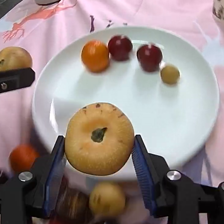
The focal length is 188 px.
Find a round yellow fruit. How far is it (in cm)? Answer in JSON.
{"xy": [100, 153], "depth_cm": 10.3}
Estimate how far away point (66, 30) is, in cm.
41.0
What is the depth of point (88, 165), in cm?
10.2
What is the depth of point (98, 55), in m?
0.275
